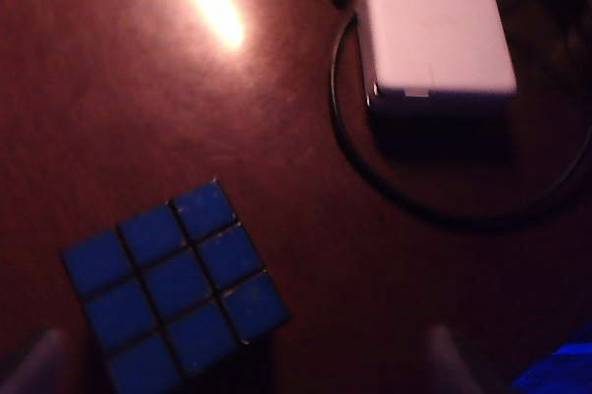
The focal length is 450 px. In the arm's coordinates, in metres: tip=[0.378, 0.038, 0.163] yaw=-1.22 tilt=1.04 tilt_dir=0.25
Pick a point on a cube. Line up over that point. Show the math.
Cube: at (176, 287)
Where the gripper would land: (232, 349)
Error right in the image ~ -0.020 m
Error up in the image ~ 0.018 m
Image right, in the arm's axes = (cos(yaw), sin(yaw)) = (cos(-1.22), sin(-1.22)) = (0.344, -0.939)
Image up, in the arm's axes = (-sin(yaw), cos(yaw)) = (0.939, 0.344)
Move = error right * image right + error up * image up = -0.020 * (0.344, -0.939) + 0.018 * (0.939, 0.344) = (0.010, 0.025) m
New position = tip + move = (0.378, 0.038) + (0.010, 0.025) = (0.388, 0.063) m
Distance to move = sqrt(0.010**2 + 0.025**2) = 0.027 m
Lined up before the move (within 0.02 m)? 0.027 >= 0.02, so no
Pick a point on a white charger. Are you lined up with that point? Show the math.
White charger: at (436, 33)
Where the gripper would land: (232, 349)
Error right in the image ~ 0.100 m
Error up in the image ~ 0.166 m
Image right, in the arm's axes = (cos(yaw), sin(yaw)) = (cos(-1.22), sin(-1.22)) = (0.344, -0.939)
Image up, in the arm's axes = (-sin(yaw), cos(yaw)) = (0.939, 0.344)
Move = error right * image right + error up * image up = 0.100 * (0.344, -0.939) + 0.166 * (0.939, 0.344) = (0.190, -0.037) m
New position = tip + move = (0.378, 0.038) + (0.190, -0.037) = (0.568, 0.001) m
Distance to move = sqrt(0.190**2 + (-0.037)**2) = 0.194 m
Lined up (within 0.02 m)? 0.194 >= 0.02, so no
